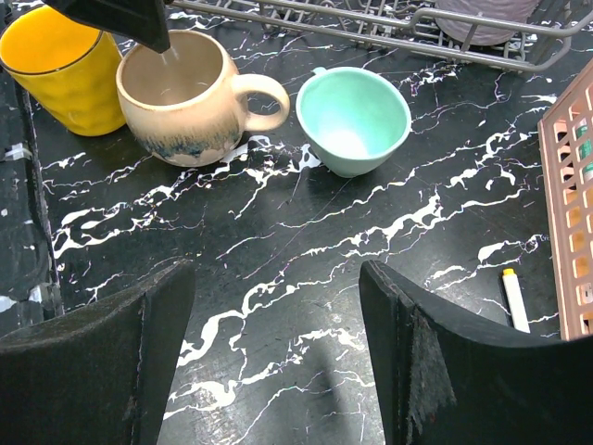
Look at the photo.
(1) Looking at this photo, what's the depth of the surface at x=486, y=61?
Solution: 30.7cm
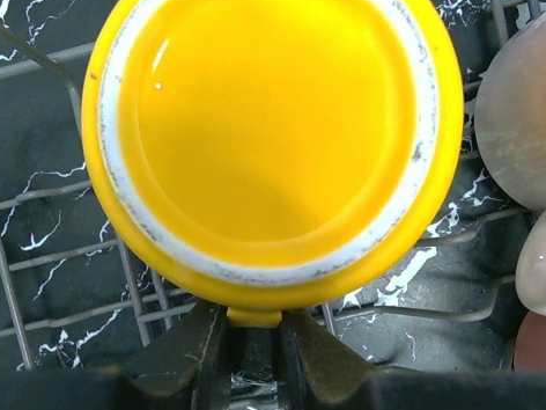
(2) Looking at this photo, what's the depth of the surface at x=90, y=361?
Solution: 21.4cm
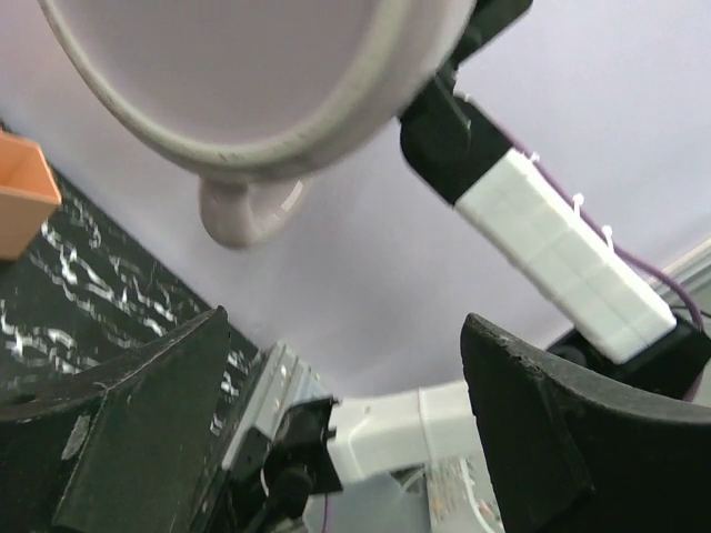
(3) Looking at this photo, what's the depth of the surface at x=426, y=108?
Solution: 26.8cm
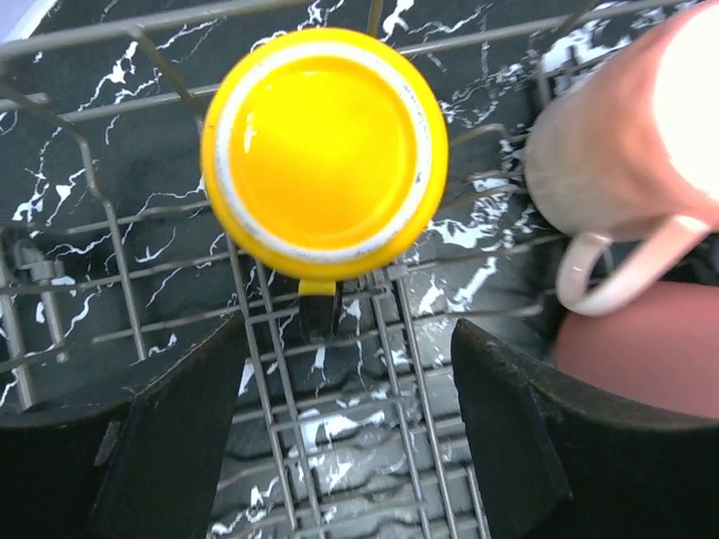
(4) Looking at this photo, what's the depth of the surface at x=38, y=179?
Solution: 24.0cm
